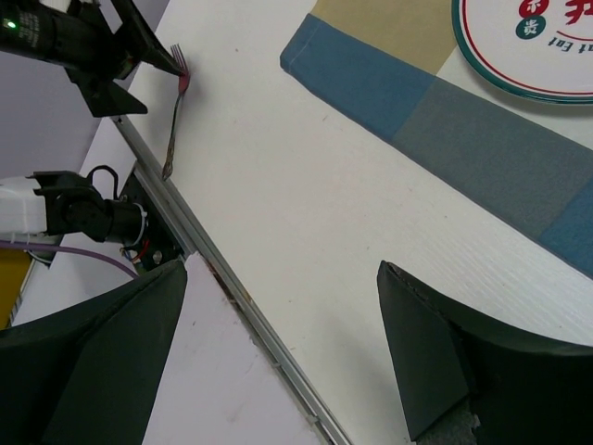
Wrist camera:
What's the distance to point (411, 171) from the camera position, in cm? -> 31.0 cm
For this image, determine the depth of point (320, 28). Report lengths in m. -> 0.394 m
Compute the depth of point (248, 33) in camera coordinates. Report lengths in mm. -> 476 mm
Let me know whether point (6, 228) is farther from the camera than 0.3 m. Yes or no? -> Yes
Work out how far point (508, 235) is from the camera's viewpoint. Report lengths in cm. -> 25.8 cm
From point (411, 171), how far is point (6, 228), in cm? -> 44.2 cm
